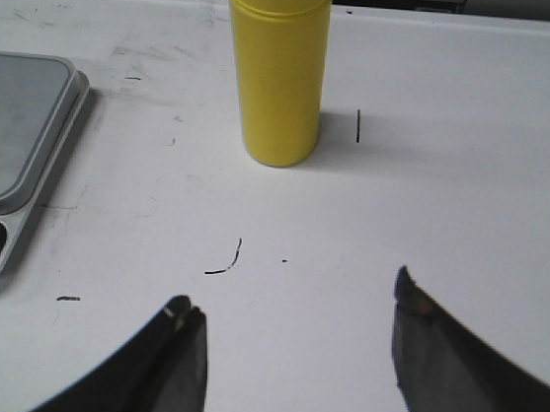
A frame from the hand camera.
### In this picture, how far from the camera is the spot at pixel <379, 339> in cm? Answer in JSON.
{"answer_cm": 32.0}

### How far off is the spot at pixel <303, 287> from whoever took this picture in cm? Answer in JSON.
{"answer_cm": 34.0}

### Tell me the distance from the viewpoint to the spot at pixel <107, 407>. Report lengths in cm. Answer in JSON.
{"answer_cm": 7.0}

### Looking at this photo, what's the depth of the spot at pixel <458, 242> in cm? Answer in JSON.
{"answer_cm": 35.8}

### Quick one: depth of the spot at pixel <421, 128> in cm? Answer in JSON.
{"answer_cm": 41.8}

